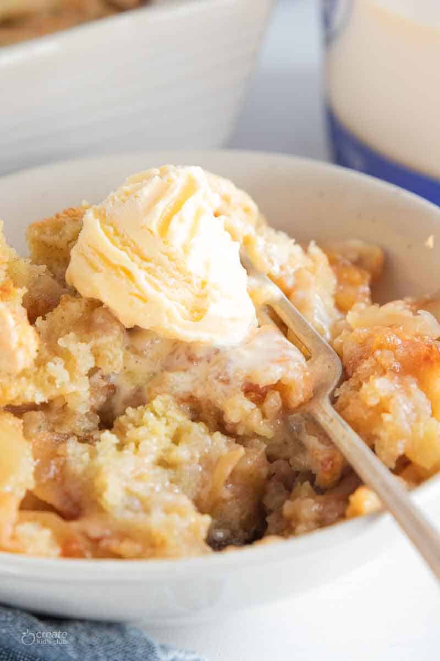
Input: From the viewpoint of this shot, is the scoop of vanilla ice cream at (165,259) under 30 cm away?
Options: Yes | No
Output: No
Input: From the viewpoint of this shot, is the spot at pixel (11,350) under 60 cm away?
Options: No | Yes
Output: Yes
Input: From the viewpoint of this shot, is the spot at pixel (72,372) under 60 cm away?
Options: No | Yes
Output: Yes
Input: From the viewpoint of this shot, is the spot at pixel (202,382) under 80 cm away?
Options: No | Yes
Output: Yes
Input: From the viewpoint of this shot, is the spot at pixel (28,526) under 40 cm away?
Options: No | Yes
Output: Yes
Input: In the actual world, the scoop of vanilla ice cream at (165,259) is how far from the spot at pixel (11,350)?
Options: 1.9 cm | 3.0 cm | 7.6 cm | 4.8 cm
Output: 4.8 cm
